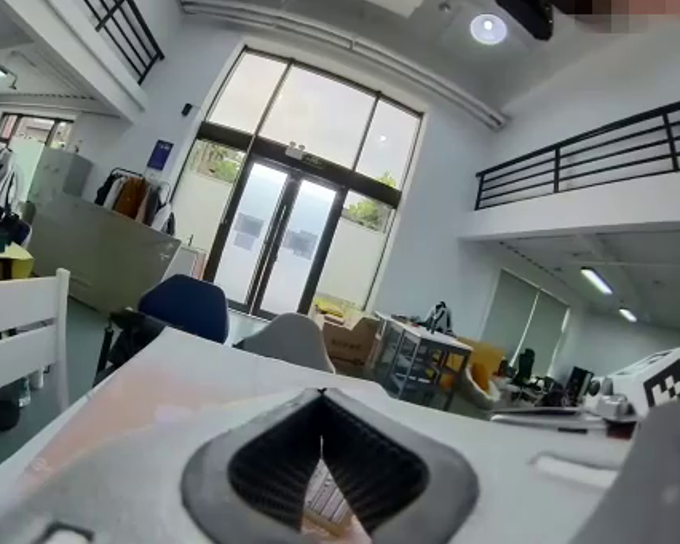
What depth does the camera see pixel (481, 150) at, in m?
4.141 meters or so.
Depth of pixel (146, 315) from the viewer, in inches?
It's roughly 33.7 inches from the lens.
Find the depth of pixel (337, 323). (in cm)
Estimated at 311.9 centimeters.
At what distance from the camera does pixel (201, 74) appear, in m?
I'd say 2.881 meters.
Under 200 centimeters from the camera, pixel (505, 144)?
No
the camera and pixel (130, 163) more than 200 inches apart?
No
